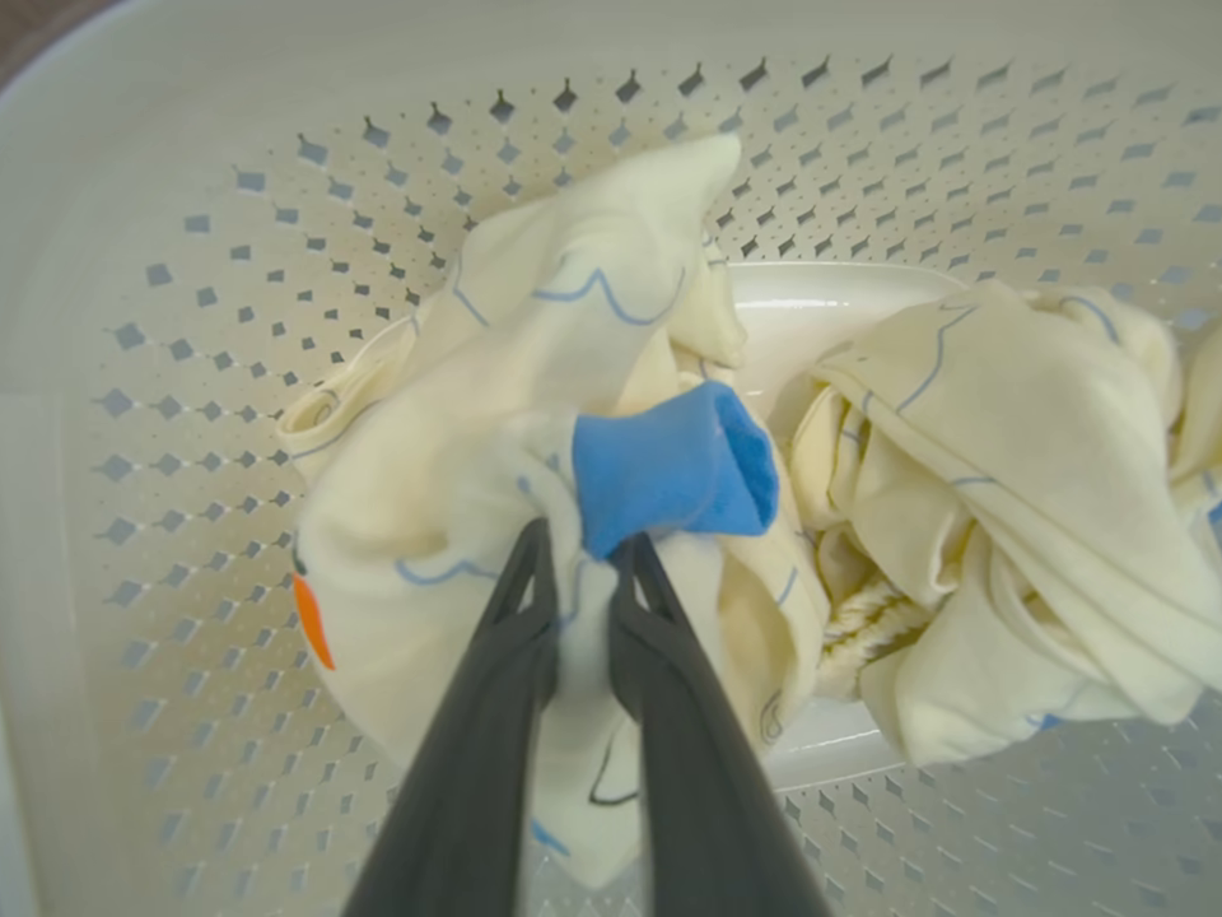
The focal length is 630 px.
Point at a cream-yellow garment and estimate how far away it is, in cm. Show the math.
Position in the image: (1016, 456)
Edge pixels: (1083, 289), (1139, 715)
Size in the image = √((1139 - 1083)² + (715 - 289)²) = 430 px
Actual size ≈ 9.6 cm
Depth = focal length × actual size / size in the image = 630 × 9.6 / 430 = 14.1 cm
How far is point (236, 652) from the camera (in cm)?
14.9
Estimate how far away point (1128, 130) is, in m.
0.11
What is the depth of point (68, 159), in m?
0.09
